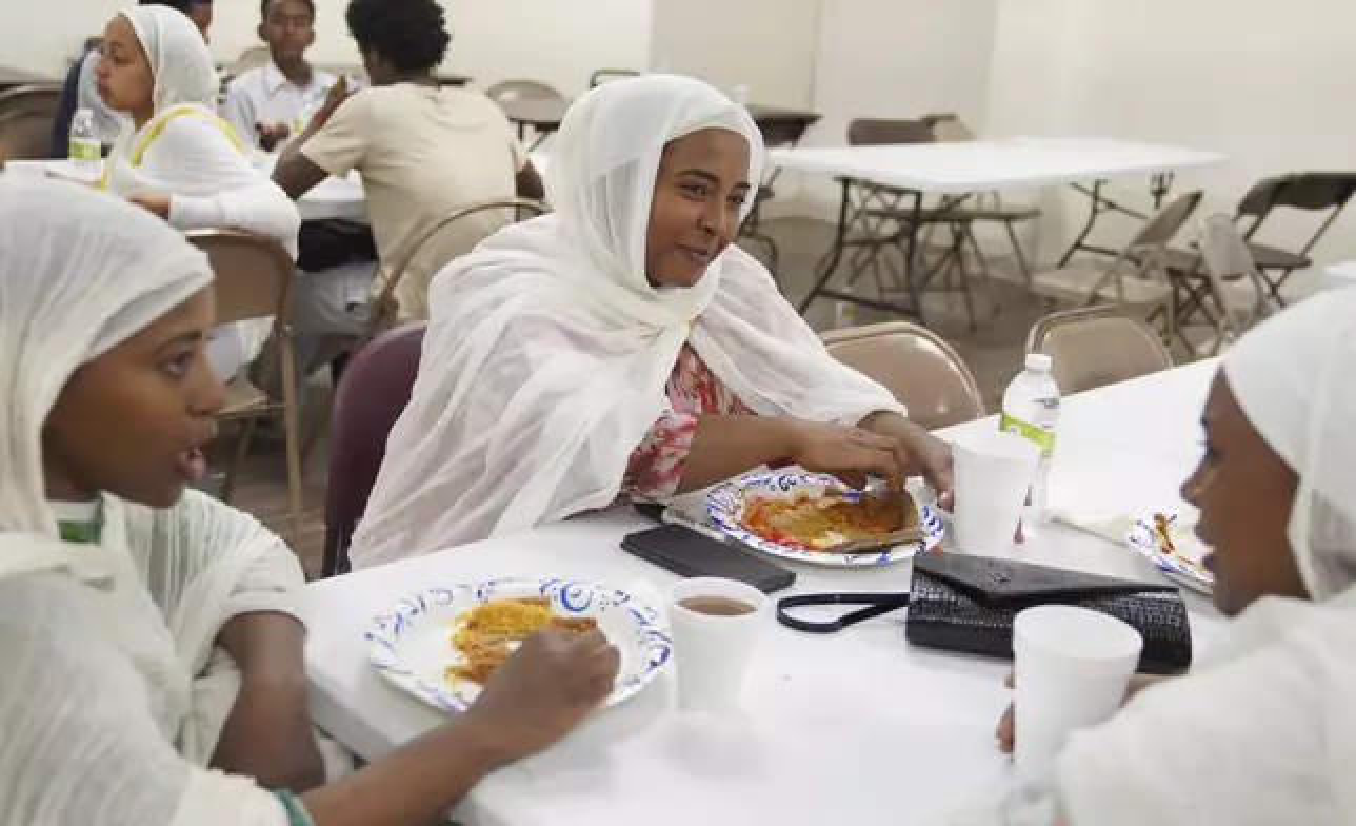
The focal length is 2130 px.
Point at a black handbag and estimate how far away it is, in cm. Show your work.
Position in the image: (1001, 595)
Endpoints: (782, 599), (1186, 616)
Size in the image = √((1186 − 782)² + (616 − 599)²) = 404 px
True size ≈ 32.3 cm
Depth = focal length × true size ÷ size in the image = 2130 × 32.3 ÷ 404 = 170.3 cm
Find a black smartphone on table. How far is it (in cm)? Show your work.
Position in the image: (706, 557)
Endpoints: (622, 540), (794, 580)
Size in the image = √((794 − 622)² + (580 − 540)²) = 177 px
True size ≈ 15.3 cm
Depth = focal length × true size ÷ size in the image = 2130 × 15.3 ÷ 177 = 184.1 cm
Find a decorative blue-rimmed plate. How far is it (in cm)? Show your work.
Position in the image: (447, 605)
Endpoints: (367, 643), (666, 626)
Size in the image = √((666 − 367)² + (643 − 626)²) = 299 px
True size ≈ 23.2 cm
Depth = focal length × true size ÷ size in the image = 2130 × 23.2 ÷ 299 = 165.3 cm
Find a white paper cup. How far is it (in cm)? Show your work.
Position in the image: (1066, 679)
Endpoints: (1022, 780), (1095, 612)
Size in the image = √((1095 − 1022)² + (780 − 612)²) = 183 px
True size ≈ 12.6 cm
Depth = focal length × true size ÷ size in the image = 2130 × 12.6 ÷ 183 = 146.7 cm
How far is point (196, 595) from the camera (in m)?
1.625
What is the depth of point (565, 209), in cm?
223.8
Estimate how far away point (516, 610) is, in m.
1.687
